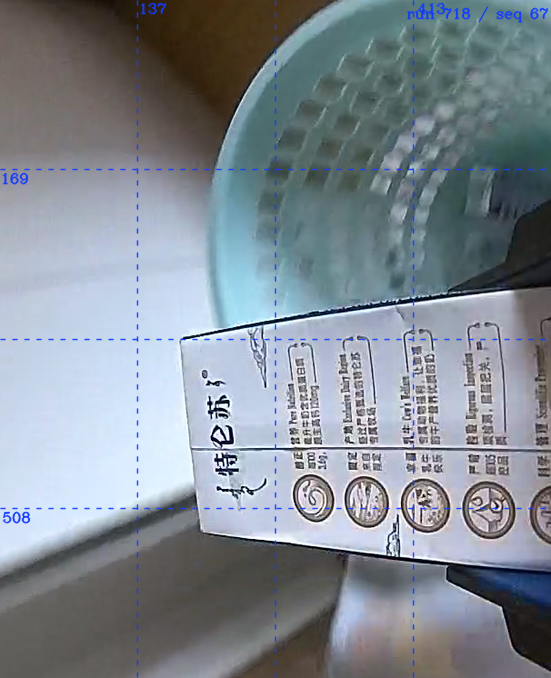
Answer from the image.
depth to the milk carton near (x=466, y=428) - 10.3 centimetres
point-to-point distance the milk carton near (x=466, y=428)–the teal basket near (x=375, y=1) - 21.8 centimetres
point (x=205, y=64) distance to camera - 135.2 centimetres
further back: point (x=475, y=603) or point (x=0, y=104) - point (x=0, y=104)
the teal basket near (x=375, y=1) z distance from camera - 22.8 centimetres
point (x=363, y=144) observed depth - 34.5 centimetres
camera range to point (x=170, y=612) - 103.2 centimetres
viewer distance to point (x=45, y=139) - 94.2 centimetres
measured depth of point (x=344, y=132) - 33.1 centimetres
